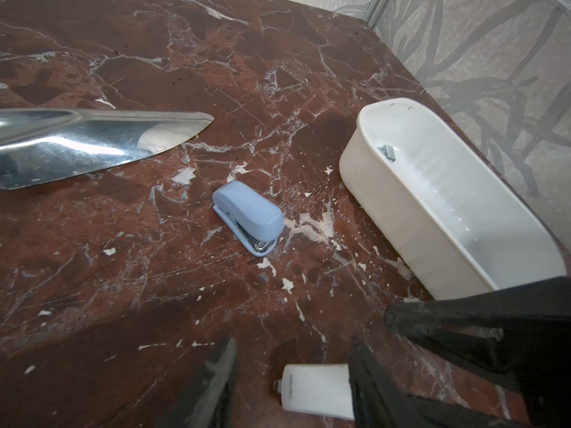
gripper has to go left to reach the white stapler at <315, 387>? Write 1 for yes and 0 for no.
0
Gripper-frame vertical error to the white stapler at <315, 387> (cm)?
Down 6 centimetres.
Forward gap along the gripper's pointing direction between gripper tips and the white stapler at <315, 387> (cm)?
Approximately 2 centimetres.
